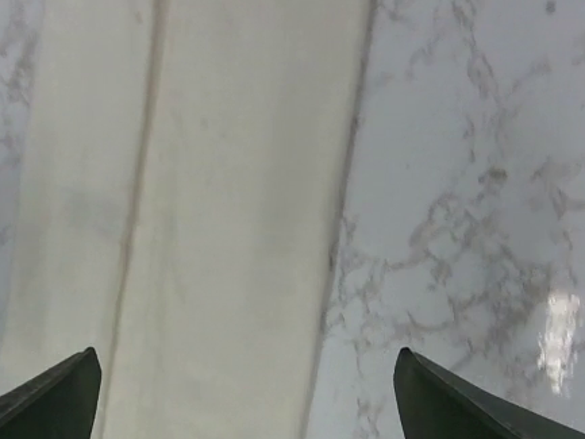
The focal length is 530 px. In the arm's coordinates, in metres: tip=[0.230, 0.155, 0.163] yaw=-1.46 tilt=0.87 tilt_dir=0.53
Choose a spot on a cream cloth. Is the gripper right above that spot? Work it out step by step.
Cream cloth: at (258, 46)
Where the gripper would land: (375, 301)
Gap right in the image ≈ -0.072 m
Gap up in the image ≈ 0.151 m
Image right, in the arm's axes = (cos(yaw), sin(yaw)) = (cos(-1.46), sin(-1.46)) = (0.111, -0.994)
Image up, in the arm's axes = (-sin(yaw), cos(yaw)) = (0.994, 0.111)
Move = gap right × image right + gap up × image up = -0.072 × (0.111, -0.994) + 0.151 × (0.994, 0.111) = (0.142, 0.088) m
Goal = tip + move = (0.230, 0.155) + (0.142, 0.088) = (0.372, 0.243) m
Distance to move = √(0.142² + 0.088²) = 0.167 m
Lined up (within 0.02 m)? 0.167 ≥ 0.02, so no
